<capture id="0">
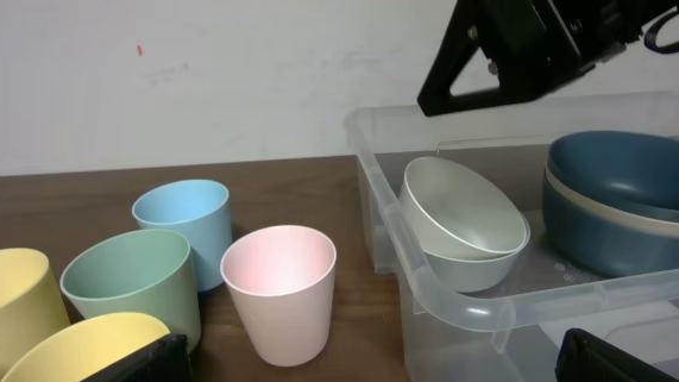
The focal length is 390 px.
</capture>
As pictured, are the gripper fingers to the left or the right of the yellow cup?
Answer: Right
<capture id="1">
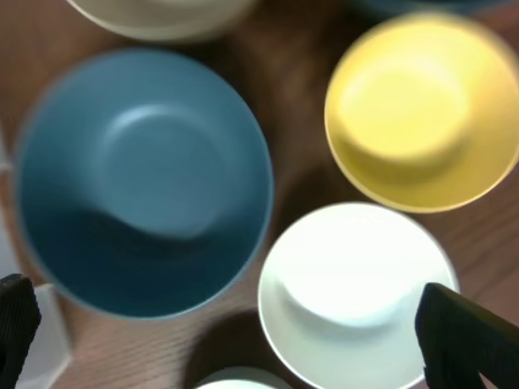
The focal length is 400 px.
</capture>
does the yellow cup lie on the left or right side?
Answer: Right
